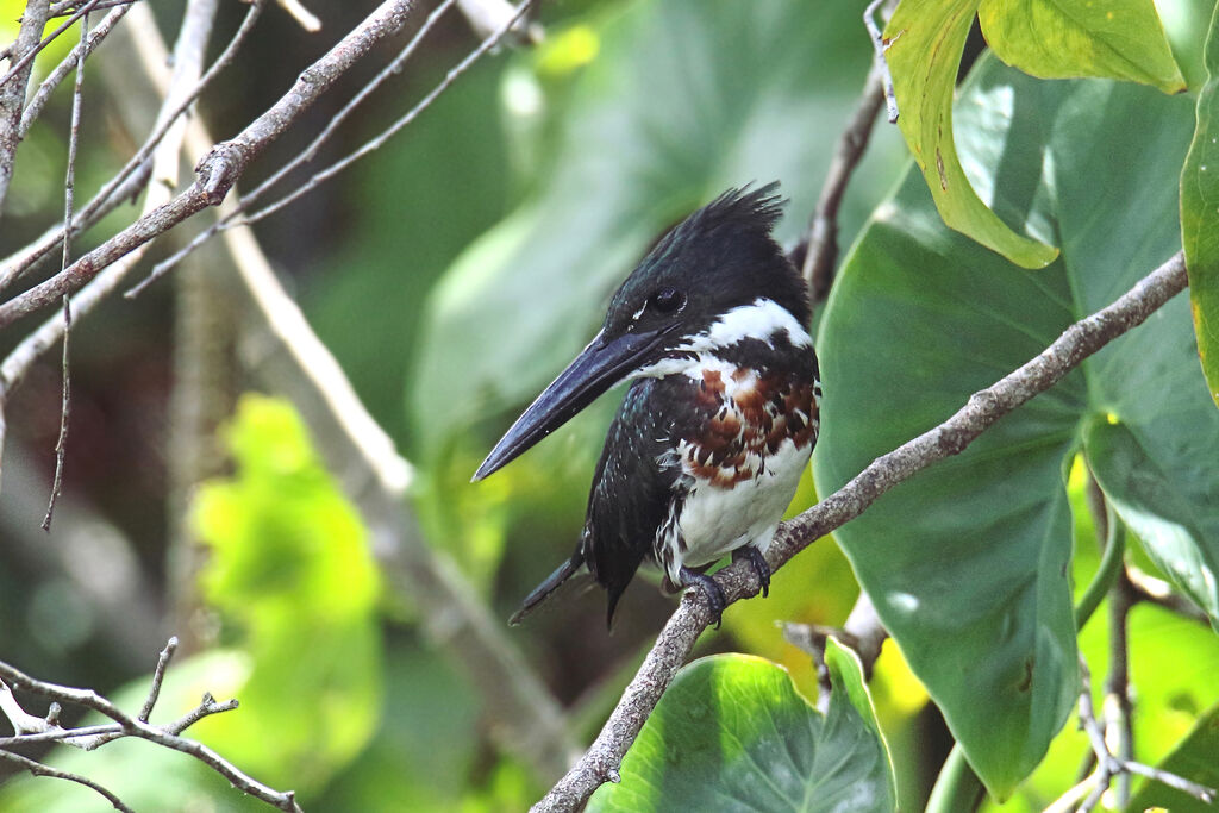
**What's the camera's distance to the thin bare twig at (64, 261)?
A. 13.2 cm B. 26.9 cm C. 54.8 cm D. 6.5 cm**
C.

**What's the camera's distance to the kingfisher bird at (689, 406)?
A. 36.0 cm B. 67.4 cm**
B.

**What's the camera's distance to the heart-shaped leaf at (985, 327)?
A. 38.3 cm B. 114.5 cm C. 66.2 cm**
C.

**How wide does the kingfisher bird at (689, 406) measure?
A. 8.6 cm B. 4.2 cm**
A.

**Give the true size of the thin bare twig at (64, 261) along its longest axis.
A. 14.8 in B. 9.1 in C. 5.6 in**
C.

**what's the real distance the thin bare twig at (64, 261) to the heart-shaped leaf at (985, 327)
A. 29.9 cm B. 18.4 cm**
A.

